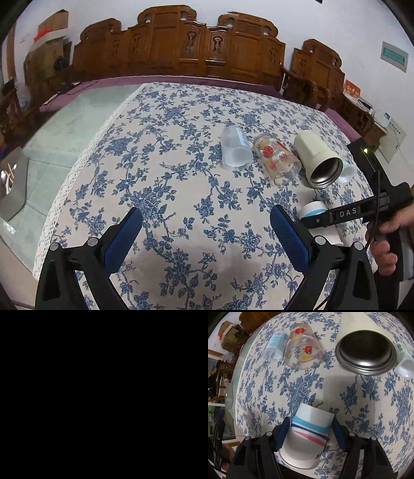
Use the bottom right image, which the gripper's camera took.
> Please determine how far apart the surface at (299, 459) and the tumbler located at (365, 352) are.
Approx. 7.4 inches.
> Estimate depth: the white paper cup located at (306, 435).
Approx. 3.3 inches.
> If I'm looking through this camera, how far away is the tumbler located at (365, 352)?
Approx. 3.6 inches.
